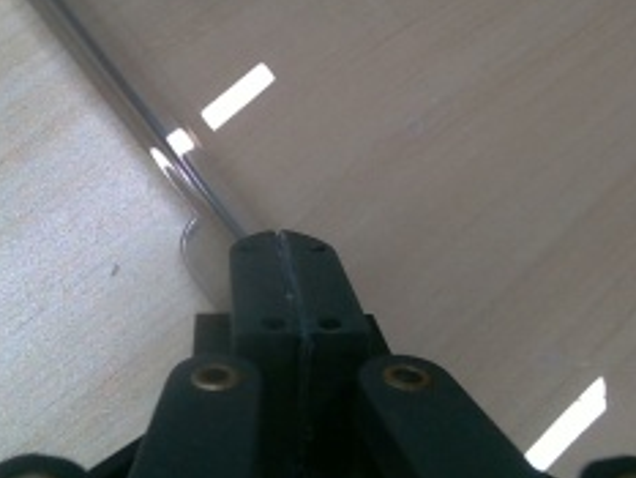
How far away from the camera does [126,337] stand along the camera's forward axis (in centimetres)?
11.1

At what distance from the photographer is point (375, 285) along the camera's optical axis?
0.128m

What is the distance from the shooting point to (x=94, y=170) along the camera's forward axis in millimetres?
115

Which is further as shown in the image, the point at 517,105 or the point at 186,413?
the point at 517,105

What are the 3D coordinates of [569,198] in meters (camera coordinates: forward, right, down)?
(0.145, 0.056, -0.009)

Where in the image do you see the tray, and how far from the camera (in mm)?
(462, 94), 142 mm

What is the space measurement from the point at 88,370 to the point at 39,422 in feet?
0.043

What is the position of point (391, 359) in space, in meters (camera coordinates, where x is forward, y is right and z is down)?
(0.077, 0.009, 0.015)

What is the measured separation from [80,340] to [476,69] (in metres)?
0.106

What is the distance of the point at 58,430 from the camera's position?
0.105 meters

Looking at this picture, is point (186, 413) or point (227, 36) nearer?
point (186, 413)

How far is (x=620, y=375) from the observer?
14.0cm

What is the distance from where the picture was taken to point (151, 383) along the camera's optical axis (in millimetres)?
111

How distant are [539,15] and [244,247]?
4.03 inches

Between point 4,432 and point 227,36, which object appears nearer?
point 4,432

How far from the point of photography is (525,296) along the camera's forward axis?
137 mm

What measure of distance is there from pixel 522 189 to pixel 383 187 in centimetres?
3.3

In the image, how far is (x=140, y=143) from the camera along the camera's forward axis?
11.9 centimetres
